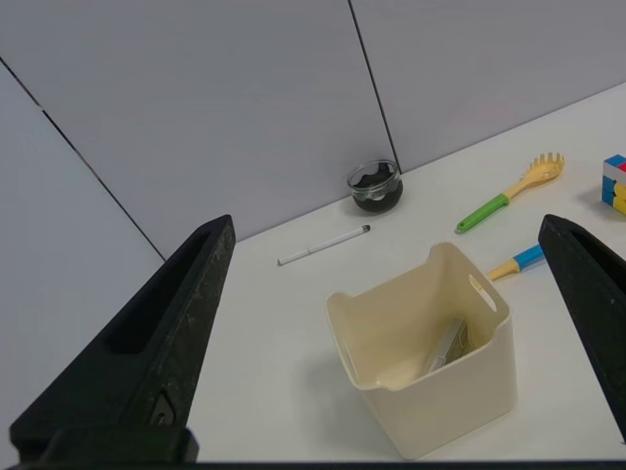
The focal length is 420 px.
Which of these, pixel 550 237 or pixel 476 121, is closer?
pixel 550 237

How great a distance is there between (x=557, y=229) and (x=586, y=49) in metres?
0.66

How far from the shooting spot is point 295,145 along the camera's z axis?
0.62 m

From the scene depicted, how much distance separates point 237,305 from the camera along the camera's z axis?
1.935ft

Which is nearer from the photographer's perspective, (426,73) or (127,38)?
(127,38)

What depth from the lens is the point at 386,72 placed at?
579 mm

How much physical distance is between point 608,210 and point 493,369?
0.29 m

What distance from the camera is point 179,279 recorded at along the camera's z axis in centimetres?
9.9

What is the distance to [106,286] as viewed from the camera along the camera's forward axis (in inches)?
21.22

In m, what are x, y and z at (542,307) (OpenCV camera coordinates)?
(0.228, 0.072, 0.396)

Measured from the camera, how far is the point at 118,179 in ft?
2.01

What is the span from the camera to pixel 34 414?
67mm

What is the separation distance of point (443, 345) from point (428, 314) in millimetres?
31

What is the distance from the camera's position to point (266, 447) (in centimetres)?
40.8

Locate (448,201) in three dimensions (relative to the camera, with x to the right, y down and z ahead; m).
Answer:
(0.193, -0.047, 0.579)

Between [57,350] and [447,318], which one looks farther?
[57,350]

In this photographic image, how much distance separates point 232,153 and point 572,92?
540 mm

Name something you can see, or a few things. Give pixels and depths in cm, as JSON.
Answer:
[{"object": "white box", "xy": [450, 399], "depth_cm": 29.3}]
